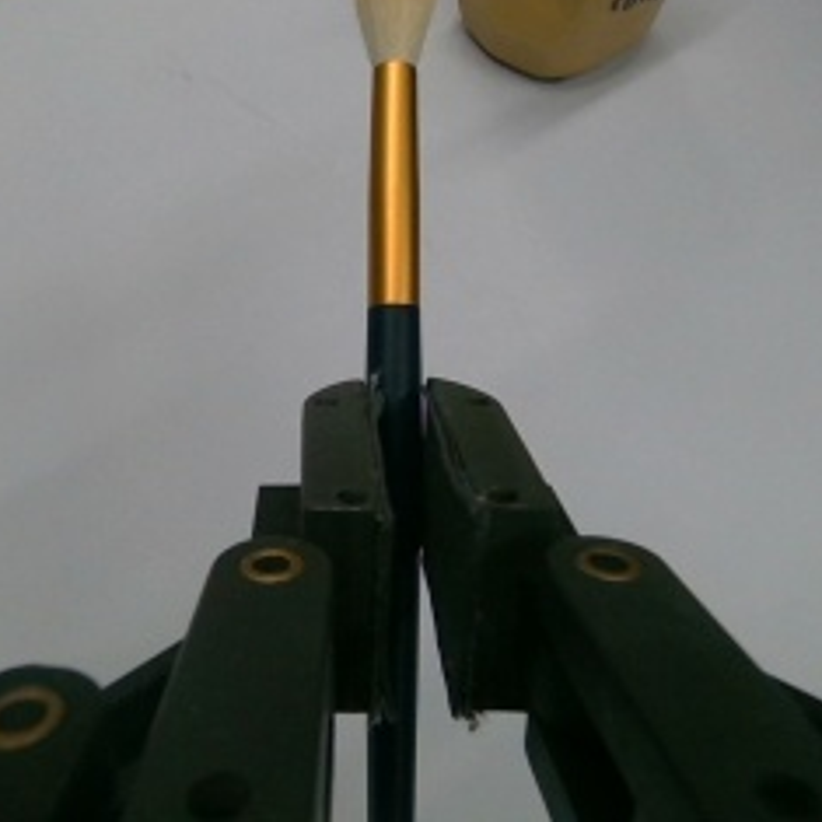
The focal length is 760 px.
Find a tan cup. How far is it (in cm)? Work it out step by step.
Pixel: (550, 26)
Edge pixels: (470, 31), (645, 31)
Apparent size = 645 - 470 = 175 px
True size: about 6.6 cm
Depth = focal length * true size / apparent size = 760 * 6.6 / 175 = 28.7 cm
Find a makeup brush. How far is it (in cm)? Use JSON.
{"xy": [393, 771], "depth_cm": 9.0}
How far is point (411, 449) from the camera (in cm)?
9.0
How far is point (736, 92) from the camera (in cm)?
29.6
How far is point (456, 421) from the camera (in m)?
0.089
